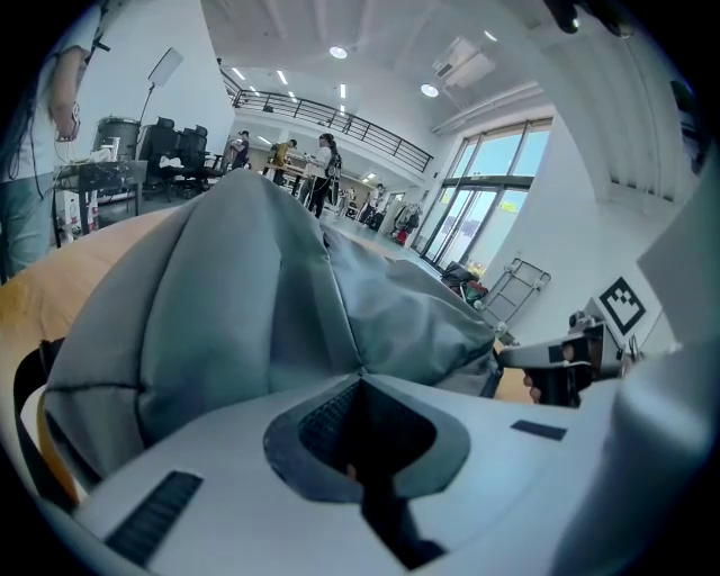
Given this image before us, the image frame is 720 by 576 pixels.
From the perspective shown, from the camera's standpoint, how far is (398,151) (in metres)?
4.957

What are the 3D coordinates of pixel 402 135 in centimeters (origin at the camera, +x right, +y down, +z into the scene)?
(154.4, -541.5, 463.2)

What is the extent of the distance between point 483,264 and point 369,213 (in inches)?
196.35

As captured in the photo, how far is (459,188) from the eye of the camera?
12.964ft

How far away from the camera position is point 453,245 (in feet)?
12.871

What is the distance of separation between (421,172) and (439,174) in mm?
980

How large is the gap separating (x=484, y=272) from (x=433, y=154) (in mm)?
5244

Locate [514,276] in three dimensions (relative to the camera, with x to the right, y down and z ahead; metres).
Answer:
(2.293, -0.195, 1.959)

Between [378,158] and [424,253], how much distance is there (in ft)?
12.197

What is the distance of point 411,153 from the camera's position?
498.1 centimetres

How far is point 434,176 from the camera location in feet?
15.401

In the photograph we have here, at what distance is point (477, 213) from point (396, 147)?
384.5 cm

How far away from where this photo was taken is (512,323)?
5.915 ft

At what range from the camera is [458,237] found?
3.834m

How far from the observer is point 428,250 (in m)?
4.826

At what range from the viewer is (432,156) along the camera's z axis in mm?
4974

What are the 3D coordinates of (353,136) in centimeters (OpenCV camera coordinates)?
(-15.0, -527.8, 466.7)

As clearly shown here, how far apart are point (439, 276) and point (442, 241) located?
123.5 cm
